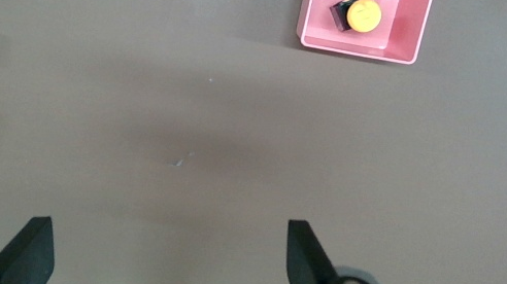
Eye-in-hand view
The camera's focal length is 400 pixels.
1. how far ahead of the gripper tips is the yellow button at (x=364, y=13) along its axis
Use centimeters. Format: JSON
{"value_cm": 31.5}
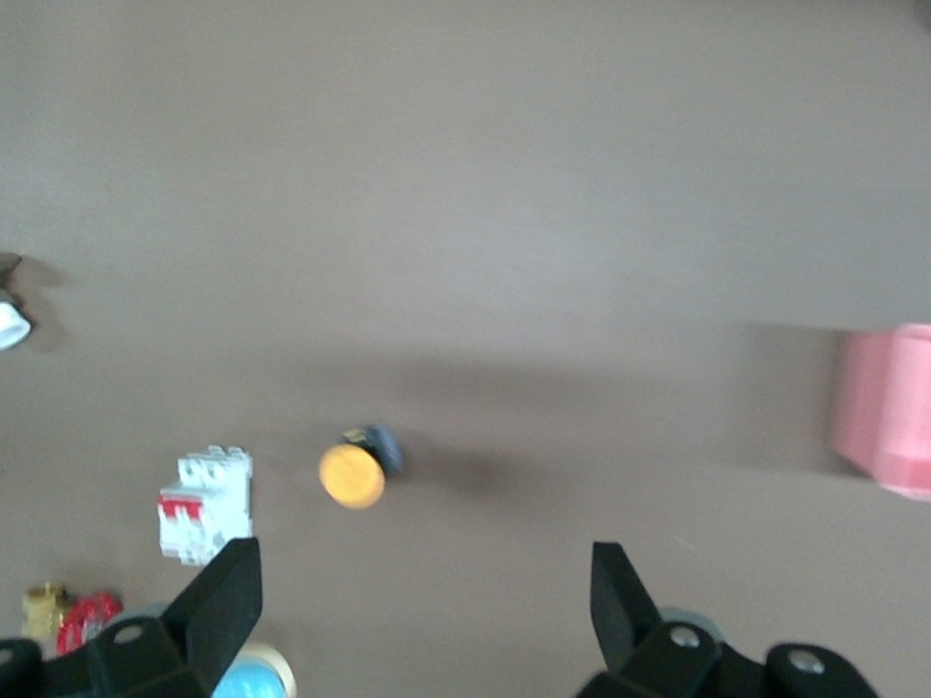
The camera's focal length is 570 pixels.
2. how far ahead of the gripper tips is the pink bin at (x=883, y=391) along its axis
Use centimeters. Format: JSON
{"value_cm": 21.4}
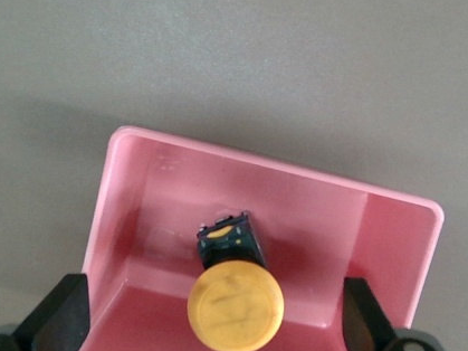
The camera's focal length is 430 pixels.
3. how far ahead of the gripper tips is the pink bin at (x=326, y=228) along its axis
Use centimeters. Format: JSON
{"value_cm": 8.8}
